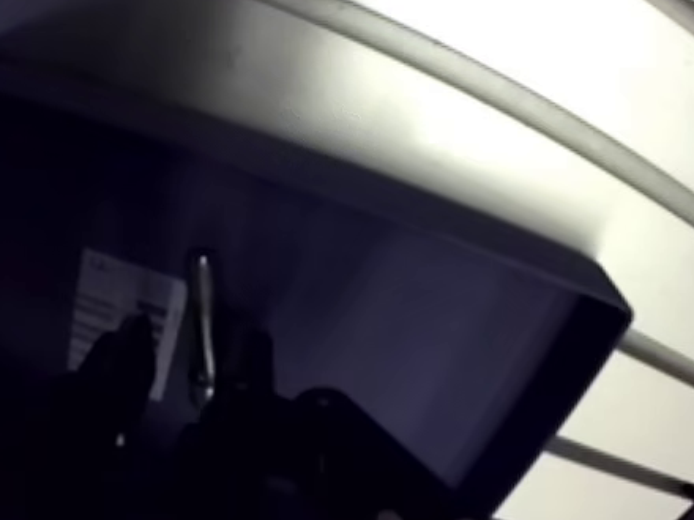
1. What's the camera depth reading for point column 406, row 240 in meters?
0.171
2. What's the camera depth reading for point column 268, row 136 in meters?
0.163
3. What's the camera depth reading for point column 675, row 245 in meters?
0.175
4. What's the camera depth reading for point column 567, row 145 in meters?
0.167
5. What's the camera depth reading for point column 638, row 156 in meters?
0.169
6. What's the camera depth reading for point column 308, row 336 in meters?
0.185
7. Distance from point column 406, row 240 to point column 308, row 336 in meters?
0.043
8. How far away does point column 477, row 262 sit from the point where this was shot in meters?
0.174
